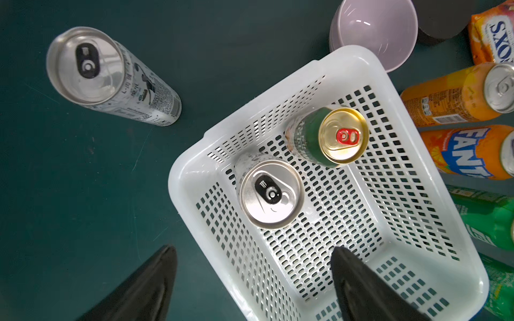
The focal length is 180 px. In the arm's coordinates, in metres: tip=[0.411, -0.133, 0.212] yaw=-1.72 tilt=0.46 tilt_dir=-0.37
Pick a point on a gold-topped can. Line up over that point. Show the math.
Gold-topped can: pixel (327, 135)
Spot straight below the gripper: (248, 219)
Gap right in the image ≈ 0.082 m
Gap up in the image ≈ 0.067 m
Image right, in the arm's axes = (cos(yaw), sin(yaw)) = (cos(-1.72), sin(-1.72)) = (-0.149, -0.989)
Image up, in the arm's axes = (-sin(yaw), cos(yaw)) = (0.989, -0.149)
Move = gap right × image right + gap up × image up = 0.082 × (-0.149, -0.989) + 0.067 × (0.989, -0.149) = (0.054, -0.091) m
Target = tip + move = (0.411, -0.133) + (0.054, -0.091) = (0.465, -0.224) m
Distance to move = √(0.054² + (-0.091)²) = 0.106 m
Lined up before moving (within 0.02 m)? 0.106 ≥ 0.02, so no
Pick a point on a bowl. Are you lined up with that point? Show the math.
Bowl: pixel (377, 25)
Spot straight below the gripper: (248, 219)
Gap right in the image ≈ 0.195 m
Gap up in the image ≈ 0.221 m
Image right, in the arm's axes = (cos(yaw), sin(yaw)) = (cos(-1.72), sin(-1.72)) = (-0.149, -0.989)
Image up, in the arm's axes = (-sin(yaw), cos(yaw)) = (0.989, -0.149)
Move = gap right × image right + gap up × image up = 0.195 × (-0.149, -0.989) + 0.221 × (0.989, -0.149) = (0.190, -0.226) m
Target = tip + move = (0.411, -0.133) + (0.190, -0.226) = (0.601, -0.359) m
Distance to move = √(0.190² + (-0.226)²) = 0.295 m
Lined up (within 0.02 m)? 0.295 ≥ 0.02, so no
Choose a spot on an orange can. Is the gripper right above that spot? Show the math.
Orange can: pixel (447, 96)
Spot straight below the gripper: (248, 219)
Gap right in the image ≈ 0.252 m
Gap up in the image ≈ 0.115 m
Image right, in the arm's axes = (cos(yaw), sin(yaw)) = (cos(-1.72), sin(-1.72)) = (-0.149, -0.989)
Image up, in the arm's axes = (-sin(yaw), cos(yaw)) = (0.989, -0.149)
Move = gap right × image right + gap up × image up = 0.252 × (-0.149, -0.989) + 0.115 × (0.989, -0.149) = (0.076, -0.266) m
Target = tip + move = (0.411, -0.133) + (0.076, -0.266) = (0.487, -0.399) m
Distance to move = √(0.076² + (-0.266)²) = 0.277 m
Lined up (within 0.02 m)? 0.277 ≥ 0.02, so no
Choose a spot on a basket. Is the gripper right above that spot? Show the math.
Basket: pixel (379, 207)
Spot straight below the gripper: (248, 219)
Gap right in the image ≈ 0.219 m
Gap up in the image ≈ -0.035 m (measured in the arm's xy plane; from this camera angle, the point appears above the landing spot)
Image right, in the arm's axes = (cos(yaw), sin(yaw)) = (cos(-1.72), sin(-1.72)) = (-0.149, -0.989)
Image up, in the arm's axes = (-sin(yaw), cos(yaw)) = (0.989, -0.149)
Move = gap right × image right + gap up × image up = 0.219 × (-0.149, -0.989) + (-0.035) × (0.989, -0.149) = (-0.067, -0.211) m
Target = tip + move = (0.411, -0.133) + (-0.067, -0.211) = (0.344, -0.344) m
Distance to move = √((-0.067)² + (-0.211)²) = 0.221 m
Lined up (within 0.02 m)? 0.221 ≥ 0.02, so no
